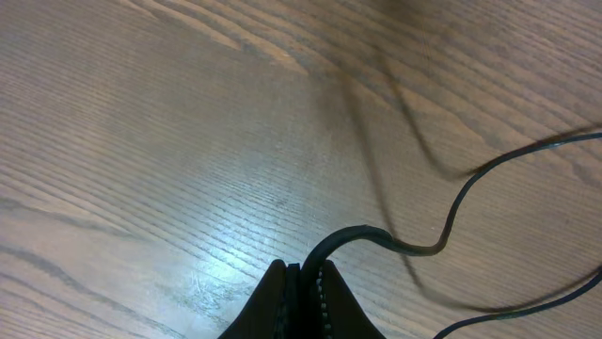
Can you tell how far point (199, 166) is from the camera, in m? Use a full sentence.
From the lens, point (199, 166) is about 0.261 m away.
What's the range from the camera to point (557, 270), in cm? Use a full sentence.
The camera sees point (557, 270) at a depth of 26.6 cm.
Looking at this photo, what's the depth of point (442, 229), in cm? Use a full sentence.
The z-distance from the camera to point (442, 229) is 26.4 cm.
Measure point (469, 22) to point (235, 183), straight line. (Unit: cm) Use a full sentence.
Taking depth into account, point (469, 22) and point (235, 183) are 23.8 cm apart.
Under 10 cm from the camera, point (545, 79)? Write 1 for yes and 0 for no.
0
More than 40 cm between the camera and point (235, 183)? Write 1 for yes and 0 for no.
0
